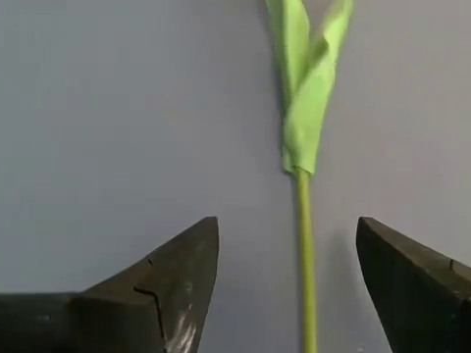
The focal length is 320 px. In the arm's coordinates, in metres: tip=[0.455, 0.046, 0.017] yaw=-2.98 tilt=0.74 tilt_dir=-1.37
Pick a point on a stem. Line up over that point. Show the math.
Stem: pixel (304, 256)
Where the gripper would land: (288, 239)
Gap right in the picture ≈ 0.006 m
Gap up in the picture ≈ -0.006 m
Picture right, in the arm's axes = (cos(yaw), sin(yaw)) = (cos(-2.98), sin(-2.98)) = (-0.987, -0.161)
Picture up, in the arm's axes = (-sin(yaw), cos(yaw)) = (0.161, -0.987)
Move = gap right · picture right + gap up · picture up = 0.006 · (-0.987, -0.161) + (-0.006) · (0.161, -0.987) = (-0.007, 0.005) m
Goal = tip + move = (0.455, 0.046) + (-0.007, 0.005) = (0.448, 0.051) m
Distance to move = √((-0.007)² + 0.005²) = 0.009 m
Lined up before moving (within 0.02 m)? 0.009 < 0.02, so yes
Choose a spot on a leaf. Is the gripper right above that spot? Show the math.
Leaf: pixel (307, 78)
Where the gripper would land: (288, 239)
Gap right in the picture ≈ 0.009 m
Gap up in the picture ≈ 0.064 m
Picture right, in the arm's axes = (cos(yaw), sin(yaw)) = (cos(-2.98), sin(-2.98)) = (-0.987, -0.161)
Picture up, in the arm's axes = (-sin(yaw), cos(yaw)) = (0.161, -0.987)
Move = gap right · picture right + gap up · picture up = 0.009 · (-0.987, -0.161) + 0.064 · (0.161, -0.987) = (0.001, -0.065) m
Goal = tip + move = (0.455, 0.046) + (0.001, -0.065) = (0.456, -0.019) m
Distance to move = √(0.001² + (-0.065)²) = 0.065 m
Lined up (within 0.02 m)? 0.065 ≥ 0.02, so no
